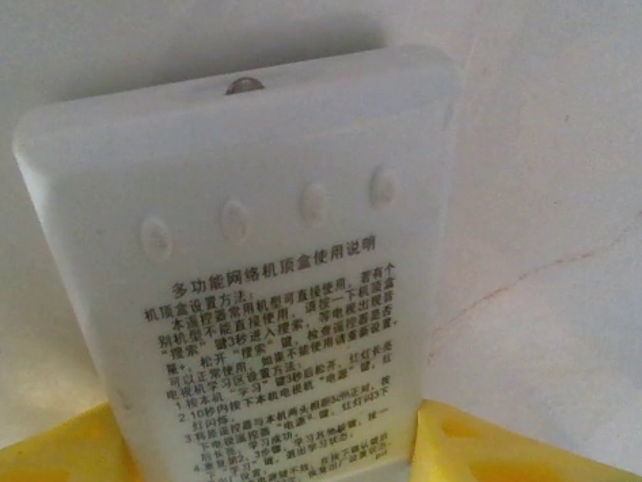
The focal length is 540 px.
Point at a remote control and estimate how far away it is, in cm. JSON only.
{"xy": [239, 236], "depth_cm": 6.1}
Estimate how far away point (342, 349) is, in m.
0.073
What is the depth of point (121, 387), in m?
0.069
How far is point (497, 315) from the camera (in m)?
0.111
